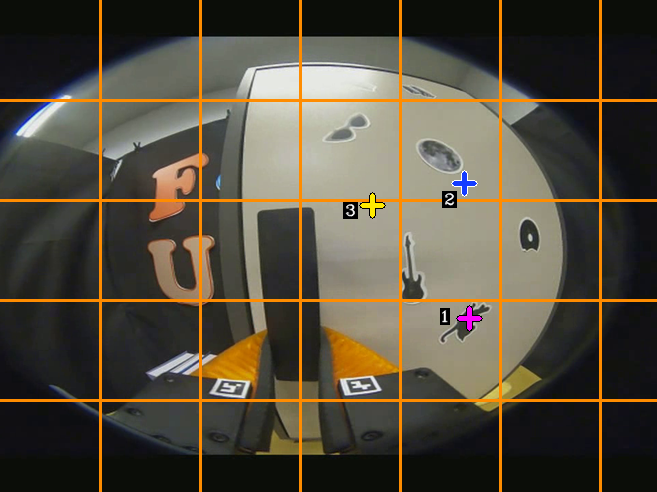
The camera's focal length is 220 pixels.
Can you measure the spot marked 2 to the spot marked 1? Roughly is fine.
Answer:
around 144 mm
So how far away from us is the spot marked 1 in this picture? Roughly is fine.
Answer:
around 169 mm
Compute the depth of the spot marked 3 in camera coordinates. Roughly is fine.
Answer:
around 176 mm
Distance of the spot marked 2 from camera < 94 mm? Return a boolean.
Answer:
false
